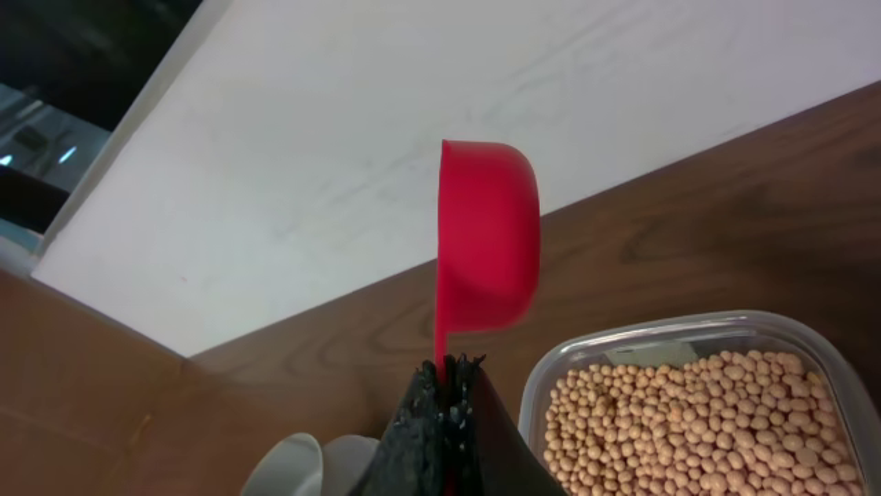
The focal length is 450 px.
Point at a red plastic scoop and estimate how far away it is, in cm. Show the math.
Location: (487, 194)
Edges: (438, 256), (537, 258)
Size in pixels = √((537 − 438)² + (258 − 256)²) = 99 px
Real size ≈ 2.2 cm
Distance from the camera = focal length × real size ÷ size in pixels = 450 × 2.2 ÷ 99 = 10.0 cm
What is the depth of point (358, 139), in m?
0.48
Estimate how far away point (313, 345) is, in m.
0.68
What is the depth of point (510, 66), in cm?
39.2
